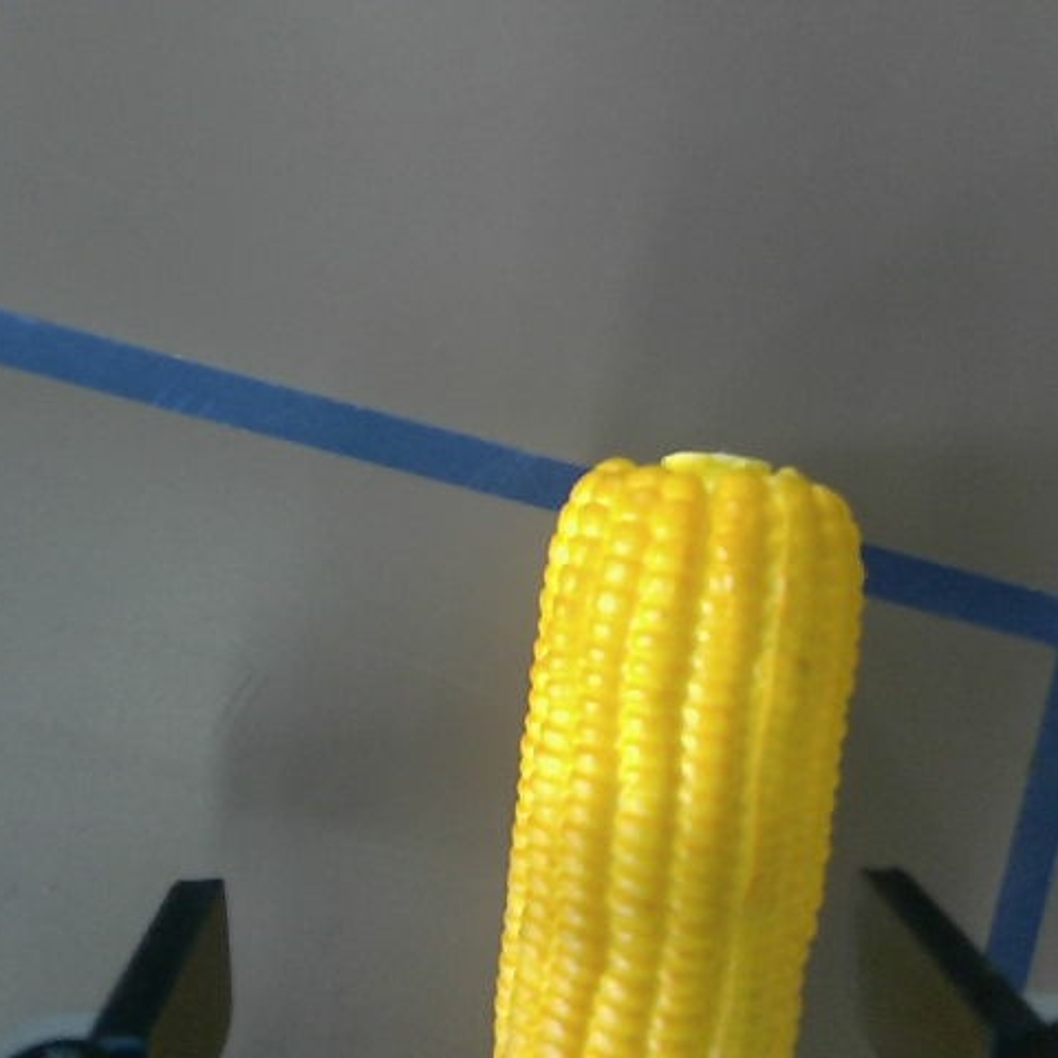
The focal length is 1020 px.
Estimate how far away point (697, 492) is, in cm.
15.3
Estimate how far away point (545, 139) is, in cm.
19.3
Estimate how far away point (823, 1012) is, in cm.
19.7
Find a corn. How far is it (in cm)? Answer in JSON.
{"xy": [702, 583], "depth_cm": 14.9}
